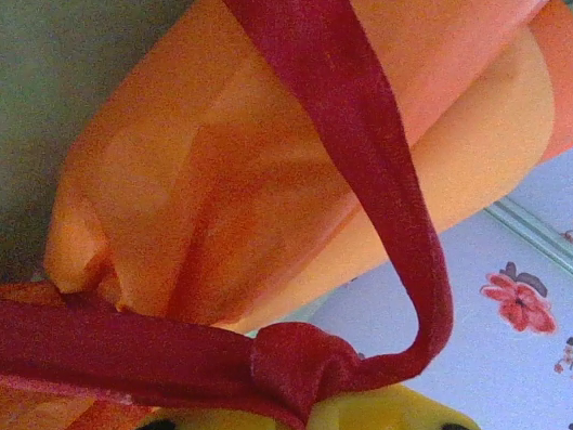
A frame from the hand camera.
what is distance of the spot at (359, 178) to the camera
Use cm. Its depth is about 8.4 centimetres.
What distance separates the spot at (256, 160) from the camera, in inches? 3.4 inches.
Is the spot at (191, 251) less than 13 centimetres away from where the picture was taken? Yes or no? Yes
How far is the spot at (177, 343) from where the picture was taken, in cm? Looks like 7.5 centimetres.
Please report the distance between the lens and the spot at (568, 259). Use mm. Around 625 millimetres.
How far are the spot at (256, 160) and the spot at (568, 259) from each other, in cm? Looks like 69.5 centimetres.
